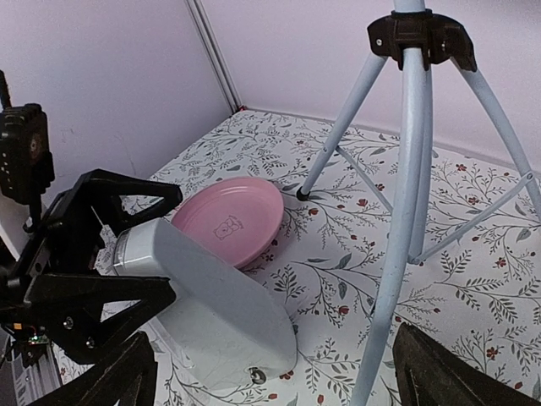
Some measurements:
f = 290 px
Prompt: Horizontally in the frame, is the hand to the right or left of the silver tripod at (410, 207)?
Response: Left.

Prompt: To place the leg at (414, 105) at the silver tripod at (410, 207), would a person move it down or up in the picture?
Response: Down.

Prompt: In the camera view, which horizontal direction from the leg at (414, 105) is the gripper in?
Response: Left.

